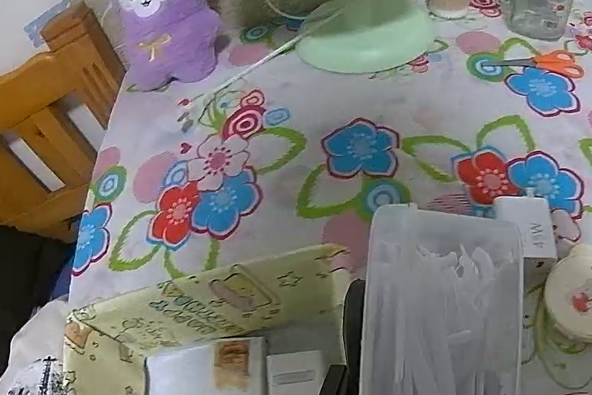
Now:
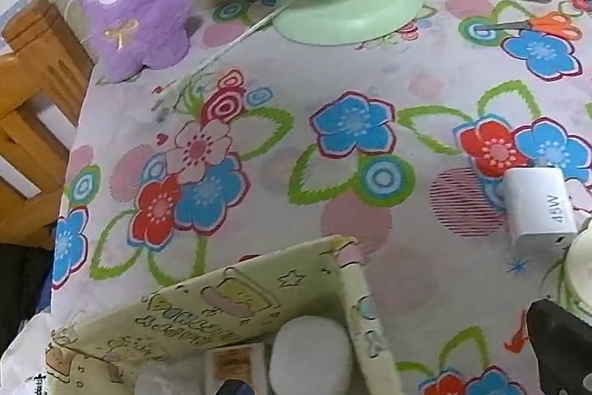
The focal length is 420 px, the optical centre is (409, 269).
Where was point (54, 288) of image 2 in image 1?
[74, 275]
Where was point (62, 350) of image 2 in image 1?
[80, 325]
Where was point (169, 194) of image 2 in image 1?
[188, 199]
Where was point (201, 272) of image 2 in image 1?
[212, 267]
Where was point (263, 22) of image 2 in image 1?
[286, 47]
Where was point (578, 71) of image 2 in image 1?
[575, 108]
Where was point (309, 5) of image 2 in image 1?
[329, 33]
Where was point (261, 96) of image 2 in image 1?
[279, 116]
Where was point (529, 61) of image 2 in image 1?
[529, 97]
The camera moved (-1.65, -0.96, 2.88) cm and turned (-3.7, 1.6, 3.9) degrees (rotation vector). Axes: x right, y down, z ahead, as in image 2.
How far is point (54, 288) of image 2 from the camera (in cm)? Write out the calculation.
In image 1: (74, 275)
Lens distortion: too large to triangulate
Depth by eye ≈ 29.0 cm
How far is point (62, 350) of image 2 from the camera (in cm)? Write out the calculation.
In image 1: (80, 325)
Lens distortion: too large to triangulate
Depth by eye ≈ 18.0 cm
